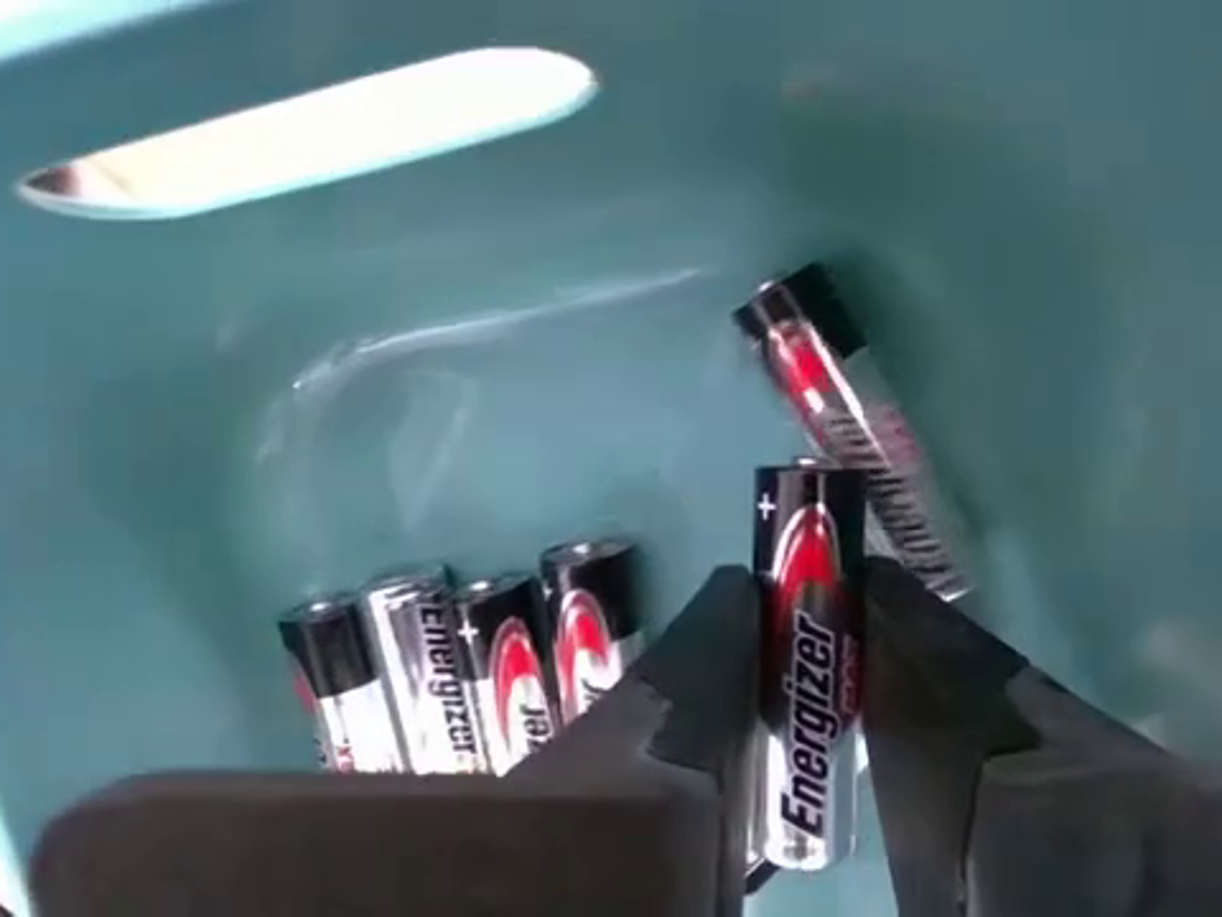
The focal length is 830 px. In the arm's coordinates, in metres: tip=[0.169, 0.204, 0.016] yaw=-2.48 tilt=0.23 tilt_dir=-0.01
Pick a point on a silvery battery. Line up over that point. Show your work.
Silvery battery: at (421, 650)
Spot straight below the gripper: (790, 604)
Offset right in the image ≈ -0.054 m
Offset up in the image ≈ -0.010 m
Image right, in the arm's axes = (cos(yaw), sin(yaw)) = (cos(-2.48), sin(-2.48)) = (-0.789, -0.614)
Image up, in the arm's axes = (-sin(yaw), cos(yaw)) = (0.614, -0.789)
Move = offset right × image right + offset up × image up = -0.054 × (-0.789, -0.614) + (-0.010) × (0.614, -0.789) = (0.036, 0.041) m
New position = tip + move = (0.169, 0.204) + (0.036, 0.041) = (0.205, 0.245) m
Length of the move = √(0.036² + 0.041²) = 0.055 m
Lined up to begin with (within 0.02 m)? 0.055 ≥ 0.02, so no
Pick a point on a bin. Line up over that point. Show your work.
Bin: at (1144, 205)
Spot straight below the gripper: (790, 604)
Offset right in the image ≈ 0.046 m
Offset up in the image ≈ 0.052 m
Image right, in the arm's axes = (cos(yaw), sin(yaw)) = (cos(-2.48), sin(-2.48)) = (-0.789, -0.614)
Image up, in the arm's axes = (-sin(yaw), cos(yaw)) = (0.614, -0.789)
Move = offset right × image right + offset up × image up = 0.046 × (-0.789, -0.614) + 0.052 × (0.614, -0.789) = (-0.004, -0.069) m
New position = tip + move = (0.169, 0.204) + (-0.004, -0.069) = (0.165, 0.135) m
Length of the move = √((-0.004)² + (-0.069)²) = 0.069 m
Lined up to begin with (within 0.02 m)? 0.069 ≥ 0.02, so no
